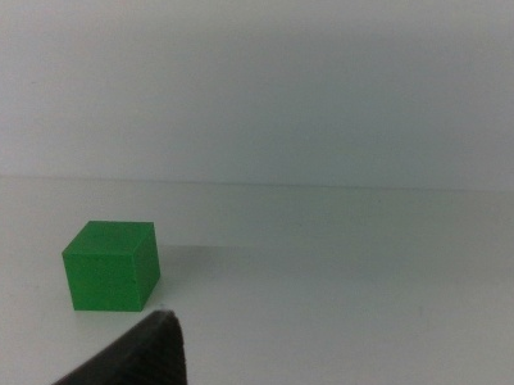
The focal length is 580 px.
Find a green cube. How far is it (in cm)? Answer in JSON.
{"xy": [109, 256], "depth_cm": 41.8}
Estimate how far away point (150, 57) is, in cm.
59.0
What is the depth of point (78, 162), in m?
0.644
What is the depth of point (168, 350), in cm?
10.7
